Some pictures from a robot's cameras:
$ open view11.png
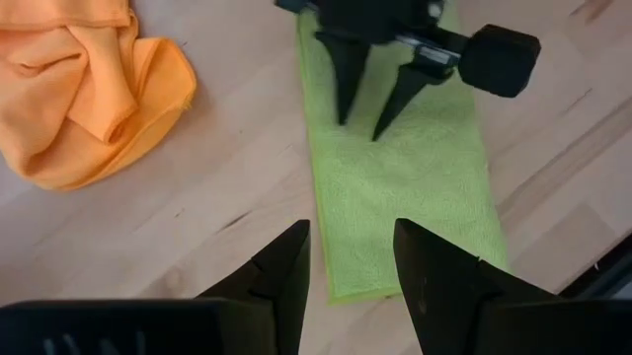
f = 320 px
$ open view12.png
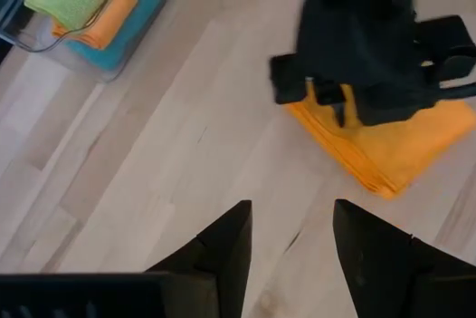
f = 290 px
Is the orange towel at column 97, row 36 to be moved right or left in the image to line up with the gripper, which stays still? right
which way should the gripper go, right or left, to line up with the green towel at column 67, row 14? left
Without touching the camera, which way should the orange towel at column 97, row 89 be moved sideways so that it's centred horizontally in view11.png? right
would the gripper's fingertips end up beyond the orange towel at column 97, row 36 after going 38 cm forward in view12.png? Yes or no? Yes
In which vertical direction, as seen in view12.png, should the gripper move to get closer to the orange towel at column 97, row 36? up
